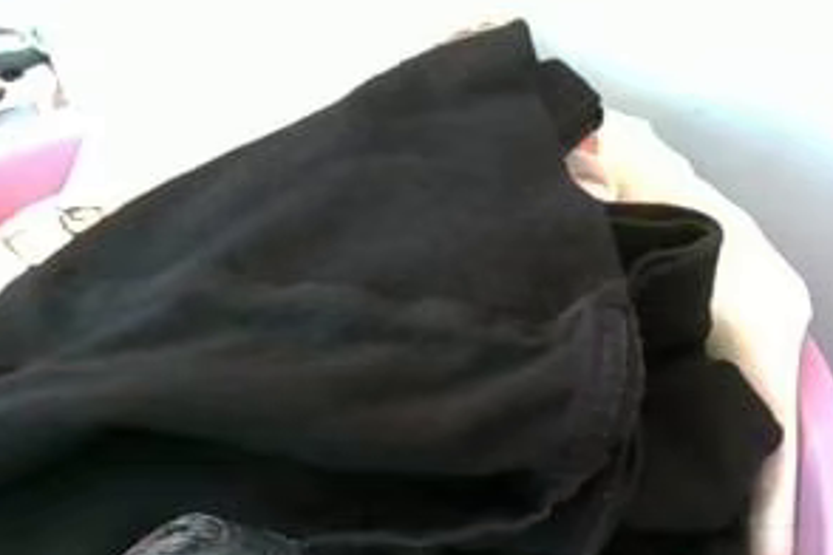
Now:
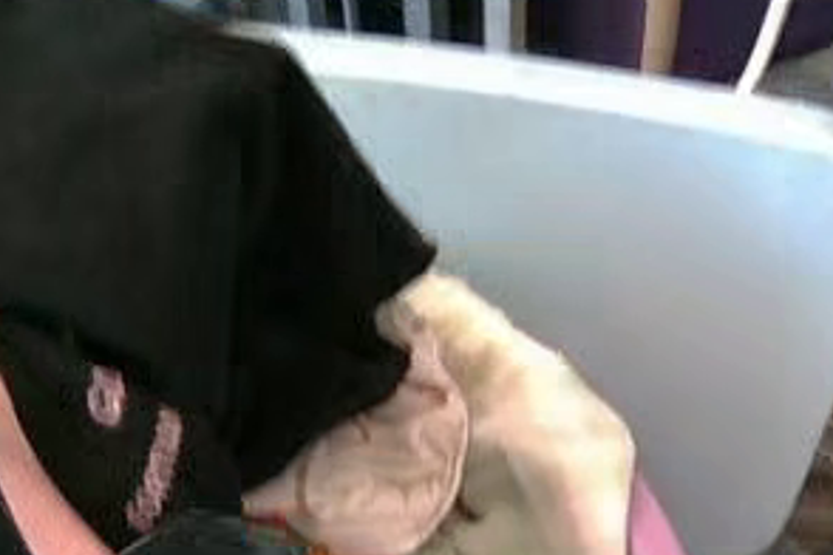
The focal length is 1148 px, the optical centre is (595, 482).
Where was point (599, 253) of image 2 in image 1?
[779, 107]
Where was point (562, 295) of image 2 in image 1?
[734, 151]
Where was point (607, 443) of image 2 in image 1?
[784, 303]
